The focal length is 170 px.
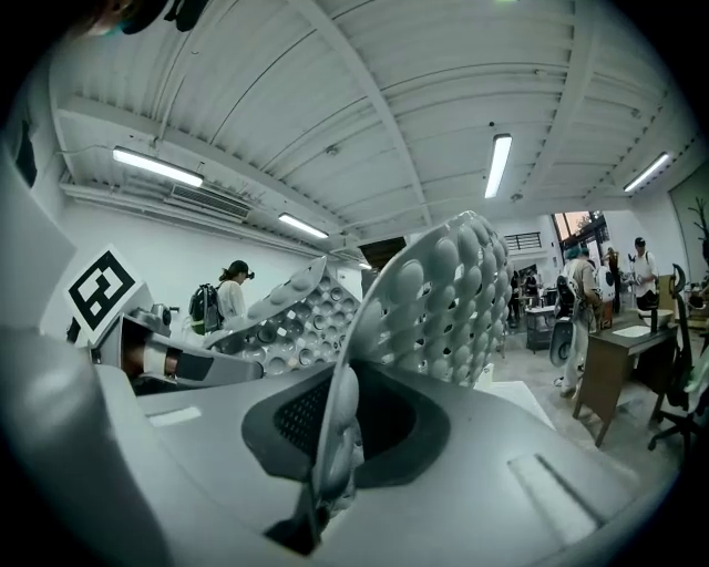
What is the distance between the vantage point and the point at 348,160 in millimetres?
1796

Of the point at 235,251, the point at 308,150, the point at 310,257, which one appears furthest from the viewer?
the point at 310,257

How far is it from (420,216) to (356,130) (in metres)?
2.29

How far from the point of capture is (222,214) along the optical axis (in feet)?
7.13

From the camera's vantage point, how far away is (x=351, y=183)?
2241mm

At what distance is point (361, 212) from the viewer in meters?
3.08

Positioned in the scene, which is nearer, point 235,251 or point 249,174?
point 249,174

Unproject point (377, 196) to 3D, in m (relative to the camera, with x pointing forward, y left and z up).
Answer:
(2.599, -0.377, 1.371)

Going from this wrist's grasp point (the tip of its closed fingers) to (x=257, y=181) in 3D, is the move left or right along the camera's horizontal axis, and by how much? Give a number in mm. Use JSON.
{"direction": "left", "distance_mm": 1224}

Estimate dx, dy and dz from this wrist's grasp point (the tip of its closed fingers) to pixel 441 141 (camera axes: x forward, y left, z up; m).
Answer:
(1.322, -0.977, 1.595)

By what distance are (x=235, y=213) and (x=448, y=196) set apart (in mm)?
3541

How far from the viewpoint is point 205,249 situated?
237.1 cm

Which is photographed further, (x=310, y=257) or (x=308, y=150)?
(x=310, y=257)

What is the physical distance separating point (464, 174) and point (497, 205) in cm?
137.0

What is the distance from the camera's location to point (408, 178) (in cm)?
213.6

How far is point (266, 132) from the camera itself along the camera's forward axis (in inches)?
49.40

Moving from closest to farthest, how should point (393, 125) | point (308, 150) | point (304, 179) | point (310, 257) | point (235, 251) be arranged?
point (393, 125)
point (308, 150)
point (304, 179)
point (235, 251)
point (310, 257)

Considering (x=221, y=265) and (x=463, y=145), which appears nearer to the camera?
(x=463, y=145)

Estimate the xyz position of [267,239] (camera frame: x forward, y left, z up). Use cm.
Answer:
(317.5, 178.5, 81.2)

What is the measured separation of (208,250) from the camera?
242.6 cm

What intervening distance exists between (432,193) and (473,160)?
34.31 inches

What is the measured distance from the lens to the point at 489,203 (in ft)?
8.26

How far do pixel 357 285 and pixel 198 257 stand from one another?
4.52 metres

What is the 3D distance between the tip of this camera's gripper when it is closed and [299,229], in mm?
3954

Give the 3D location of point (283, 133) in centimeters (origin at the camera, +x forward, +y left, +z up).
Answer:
(131.5, 73.0, 149.4)

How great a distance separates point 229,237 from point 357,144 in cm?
280.8
